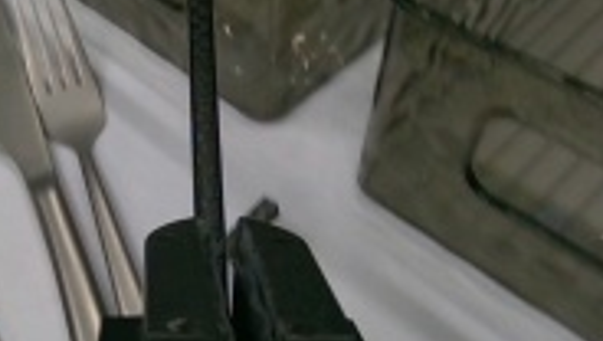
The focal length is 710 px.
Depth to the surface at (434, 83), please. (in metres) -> I'd say 0.193 m.
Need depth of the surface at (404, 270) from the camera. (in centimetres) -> About 22.1 cm.
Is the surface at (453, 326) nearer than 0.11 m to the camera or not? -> no
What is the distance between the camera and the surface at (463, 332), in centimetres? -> Depth: 20.9 cm.
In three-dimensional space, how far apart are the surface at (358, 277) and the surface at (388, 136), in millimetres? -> 42 mm
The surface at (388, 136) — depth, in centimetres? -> Maybe 21.6 cm.
